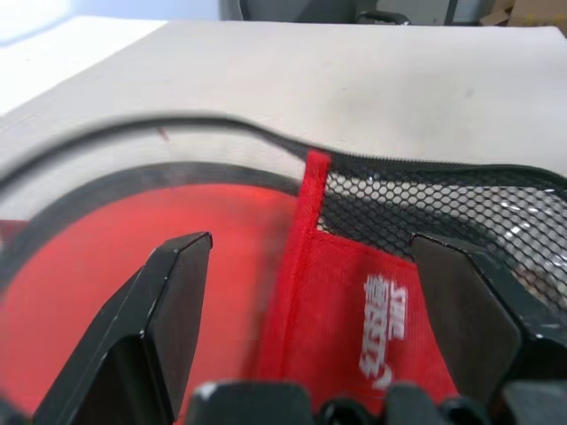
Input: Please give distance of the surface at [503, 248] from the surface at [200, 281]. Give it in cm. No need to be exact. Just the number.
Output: 13
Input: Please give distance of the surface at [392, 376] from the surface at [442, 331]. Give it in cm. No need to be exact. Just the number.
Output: 3
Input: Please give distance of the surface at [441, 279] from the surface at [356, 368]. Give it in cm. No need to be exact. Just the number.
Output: 5
